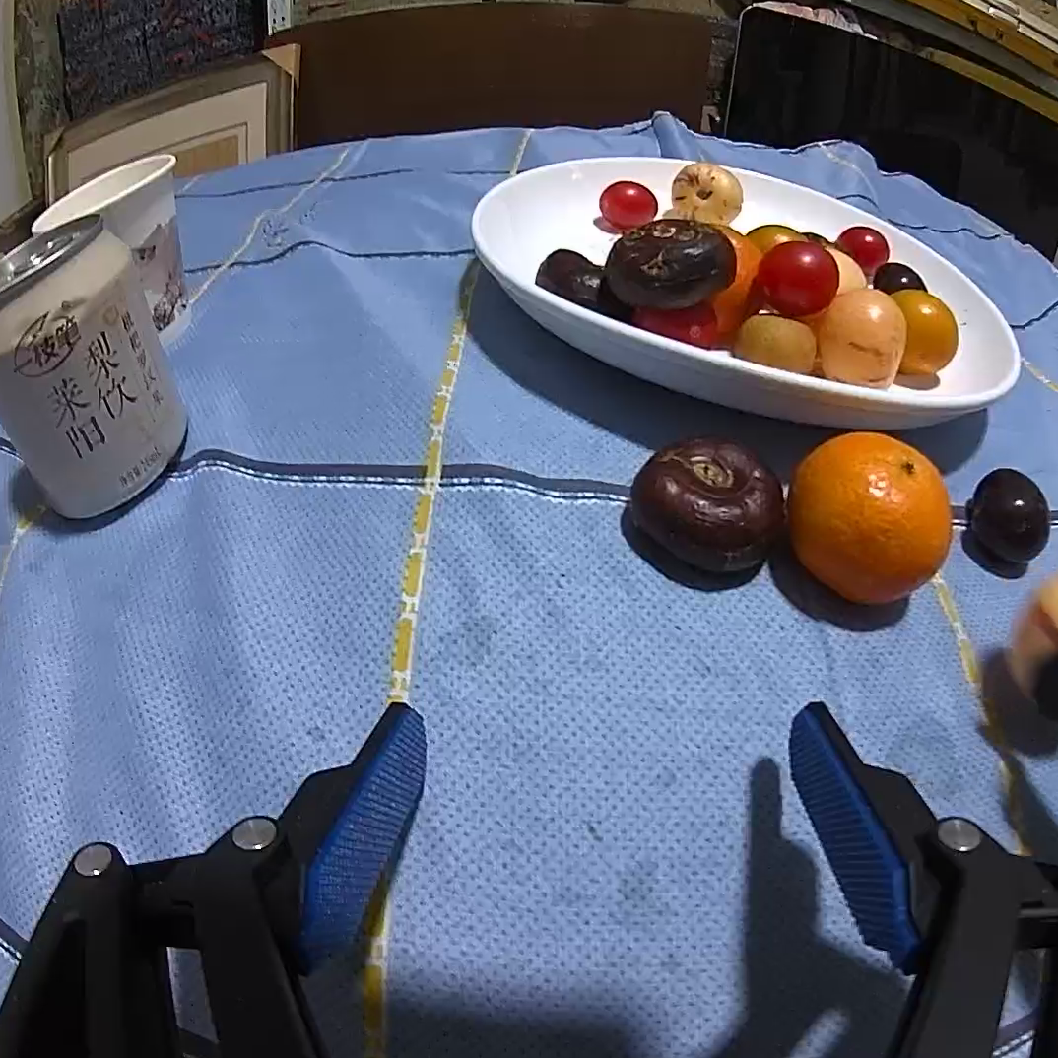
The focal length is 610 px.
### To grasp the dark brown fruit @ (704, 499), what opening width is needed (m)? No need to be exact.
I'd estimate 0.04 m.

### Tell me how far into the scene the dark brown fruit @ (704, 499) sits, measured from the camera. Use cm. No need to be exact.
Maybe 15 cm.

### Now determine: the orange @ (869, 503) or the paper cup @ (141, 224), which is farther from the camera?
The paper cup.

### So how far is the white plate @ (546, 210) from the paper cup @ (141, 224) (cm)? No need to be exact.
Best guess: 19 cm.

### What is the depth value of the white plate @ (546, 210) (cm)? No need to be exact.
About 27 cm.

